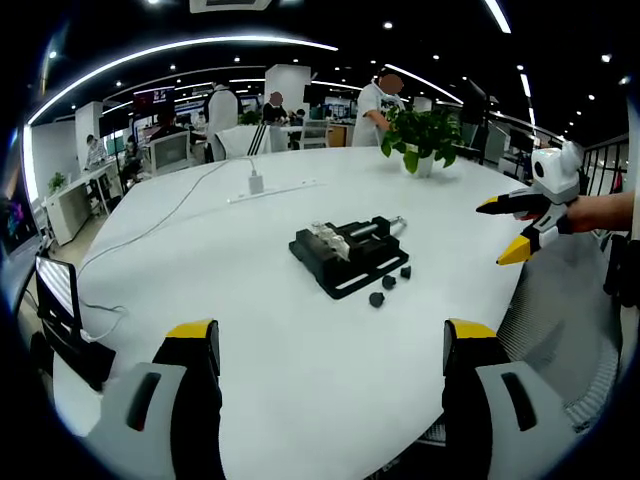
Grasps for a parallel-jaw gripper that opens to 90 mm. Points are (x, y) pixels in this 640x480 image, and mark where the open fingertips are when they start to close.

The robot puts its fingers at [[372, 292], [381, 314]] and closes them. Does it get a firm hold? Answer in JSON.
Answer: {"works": true}

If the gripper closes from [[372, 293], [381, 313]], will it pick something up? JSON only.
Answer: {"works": true}

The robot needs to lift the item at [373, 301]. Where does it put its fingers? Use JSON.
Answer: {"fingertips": [[372, 290], [382, 316]]}

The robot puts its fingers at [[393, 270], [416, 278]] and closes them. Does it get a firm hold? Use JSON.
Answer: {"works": true}

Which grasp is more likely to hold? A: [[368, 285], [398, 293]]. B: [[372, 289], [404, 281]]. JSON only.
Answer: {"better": "B", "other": "slips"}

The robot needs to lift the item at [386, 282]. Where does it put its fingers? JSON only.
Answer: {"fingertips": [[373, 280], [402, 288]]}

